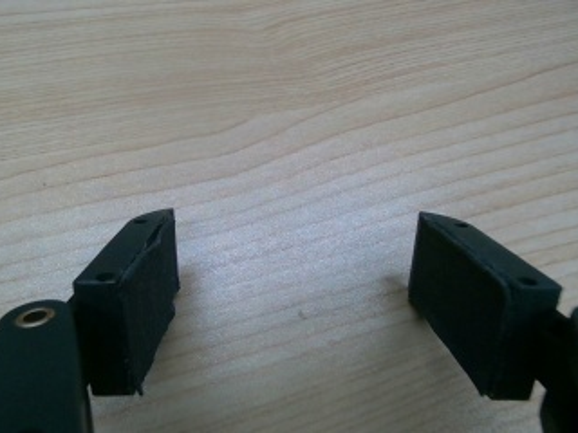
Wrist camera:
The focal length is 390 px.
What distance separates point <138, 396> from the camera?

9.3 cm

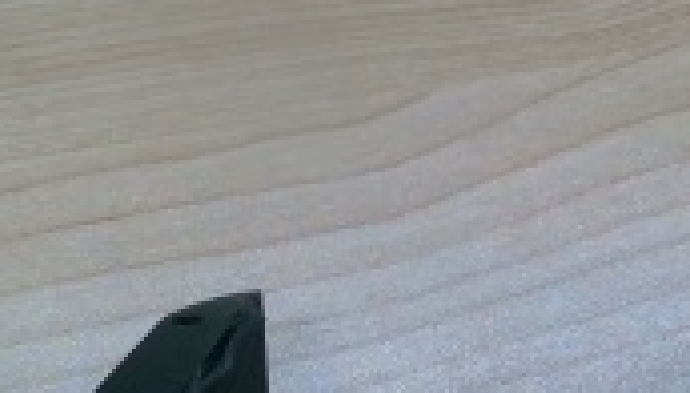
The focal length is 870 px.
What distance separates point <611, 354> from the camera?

11.1 cm

